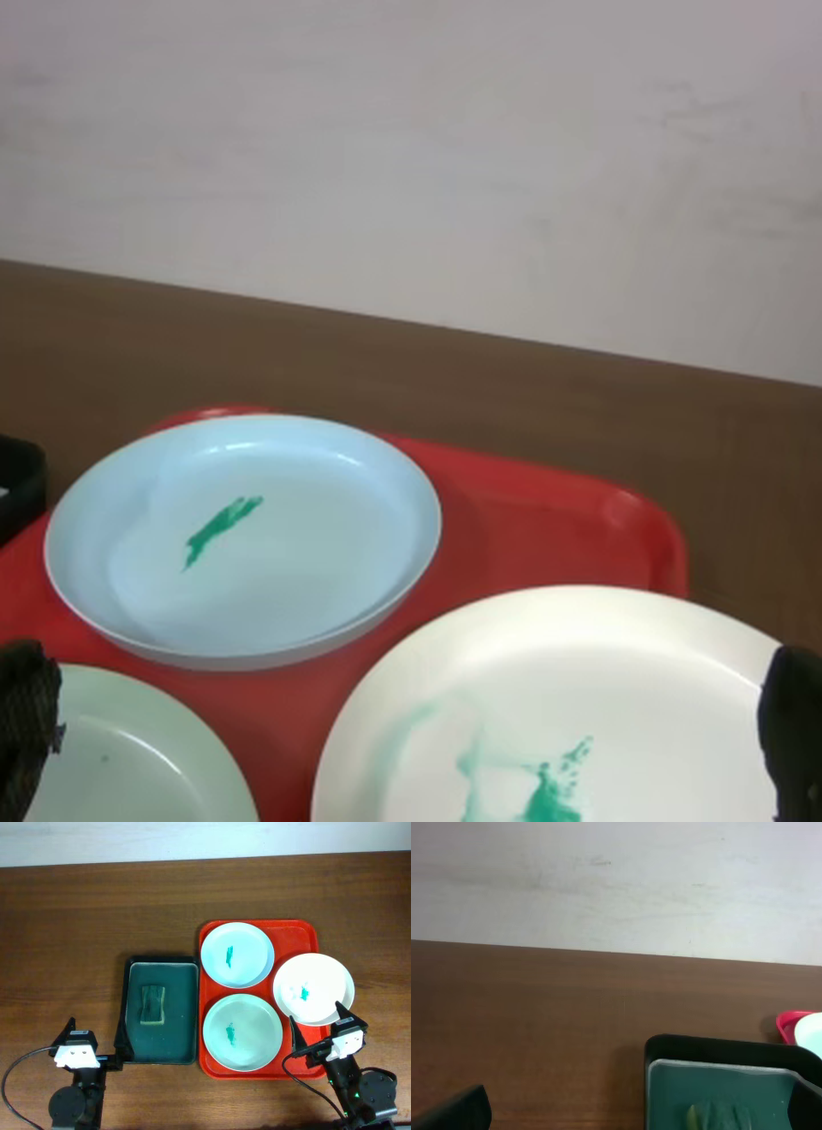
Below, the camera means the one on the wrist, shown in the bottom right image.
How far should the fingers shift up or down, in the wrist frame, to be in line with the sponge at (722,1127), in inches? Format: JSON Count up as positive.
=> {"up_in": -6.2}
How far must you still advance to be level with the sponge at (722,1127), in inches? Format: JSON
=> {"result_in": 4.8}
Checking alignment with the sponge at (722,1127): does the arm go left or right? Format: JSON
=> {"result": "right"}
